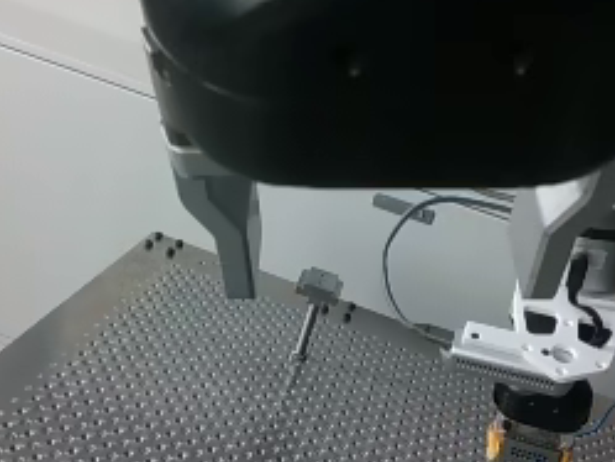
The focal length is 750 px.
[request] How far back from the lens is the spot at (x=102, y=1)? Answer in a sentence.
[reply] Relative to the camera, the spot at (x=102, y=1) sits at a depth of 145.6 centimetres.
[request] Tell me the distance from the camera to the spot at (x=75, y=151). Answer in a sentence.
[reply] The camera sees the spot at (x=75, y=151) at a depth of 148.9 centimetres.
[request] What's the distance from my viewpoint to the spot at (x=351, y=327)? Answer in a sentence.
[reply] Looking through the camera, the spot at (x=351, y=327) is about 91.9 centimetres away.
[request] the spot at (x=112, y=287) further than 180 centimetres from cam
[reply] No
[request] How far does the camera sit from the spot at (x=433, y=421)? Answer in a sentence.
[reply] From the lens, the spot at (x=433, y=421) is about 79.2 centimetres away.
